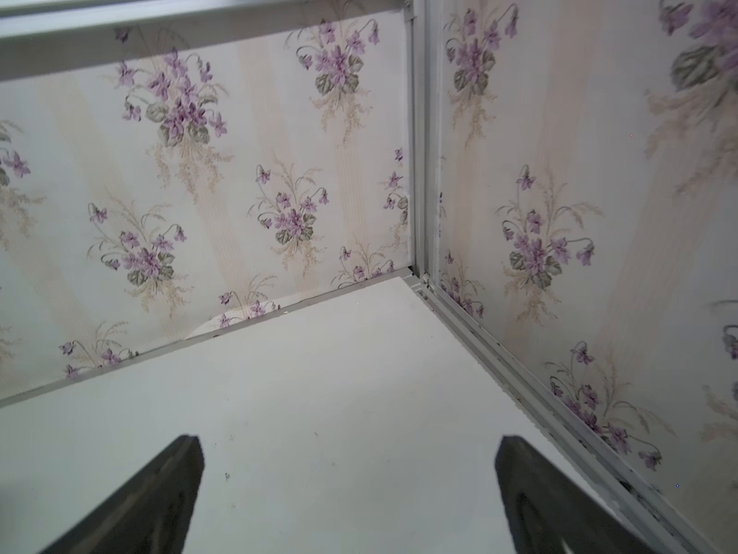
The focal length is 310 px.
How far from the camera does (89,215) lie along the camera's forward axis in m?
0.387

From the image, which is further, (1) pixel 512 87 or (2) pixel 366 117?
(2) pixel 366 117

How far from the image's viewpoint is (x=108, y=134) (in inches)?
13.83

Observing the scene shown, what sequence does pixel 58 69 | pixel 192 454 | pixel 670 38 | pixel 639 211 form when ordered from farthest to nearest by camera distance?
pixel 58 69 → pixel 639 211 → pixel 670 38 → pixel 192 454

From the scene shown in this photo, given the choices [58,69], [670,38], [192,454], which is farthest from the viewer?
[58,69]

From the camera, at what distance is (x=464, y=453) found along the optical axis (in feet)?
0.986

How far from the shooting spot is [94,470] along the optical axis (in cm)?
30.2

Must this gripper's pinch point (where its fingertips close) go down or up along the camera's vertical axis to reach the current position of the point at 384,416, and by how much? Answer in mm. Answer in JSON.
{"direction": "down", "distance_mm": 88}

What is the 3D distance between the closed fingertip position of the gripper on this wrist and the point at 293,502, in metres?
0.232

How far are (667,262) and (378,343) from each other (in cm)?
28.6

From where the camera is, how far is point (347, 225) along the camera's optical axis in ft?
1.813

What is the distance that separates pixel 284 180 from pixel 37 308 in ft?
1.316

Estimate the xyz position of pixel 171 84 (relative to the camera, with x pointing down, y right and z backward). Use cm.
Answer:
(-21.8, -24.1, -35.4)

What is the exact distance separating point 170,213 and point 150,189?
0.126ft

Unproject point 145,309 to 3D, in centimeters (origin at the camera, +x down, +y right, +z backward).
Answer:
(4.8, -36.4, -47.0)

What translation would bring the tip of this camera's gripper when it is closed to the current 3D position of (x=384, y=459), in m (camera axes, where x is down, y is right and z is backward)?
(0.111, 0.022, -0.204)

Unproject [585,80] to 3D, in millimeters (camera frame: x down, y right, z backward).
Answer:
(-152, 177, -275)

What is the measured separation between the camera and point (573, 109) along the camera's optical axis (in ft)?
0.948

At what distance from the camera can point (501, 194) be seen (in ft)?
1.267

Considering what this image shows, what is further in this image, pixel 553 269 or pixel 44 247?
pixel 44 247

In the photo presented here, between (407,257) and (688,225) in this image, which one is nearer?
(688,225)

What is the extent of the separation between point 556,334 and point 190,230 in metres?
0.504

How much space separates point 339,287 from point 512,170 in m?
0.318

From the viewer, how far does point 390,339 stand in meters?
0.429

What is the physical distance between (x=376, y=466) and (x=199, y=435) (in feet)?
0.649

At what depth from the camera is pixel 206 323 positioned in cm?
50.2

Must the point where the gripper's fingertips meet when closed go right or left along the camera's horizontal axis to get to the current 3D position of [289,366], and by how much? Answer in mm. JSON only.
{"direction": "left", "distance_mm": 98}
